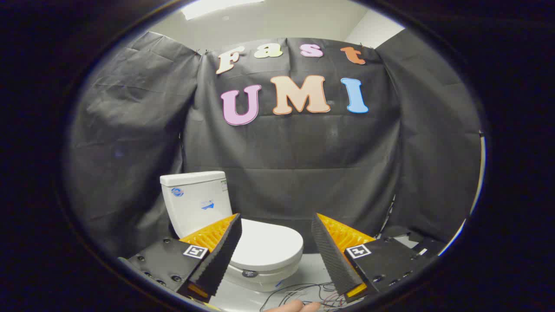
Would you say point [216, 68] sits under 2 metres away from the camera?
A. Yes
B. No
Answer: A
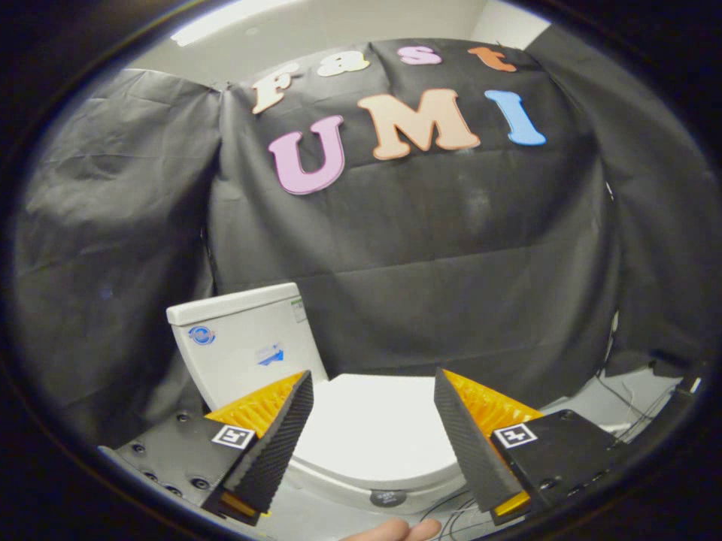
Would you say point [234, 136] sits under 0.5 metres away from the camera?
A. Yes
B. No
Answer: B
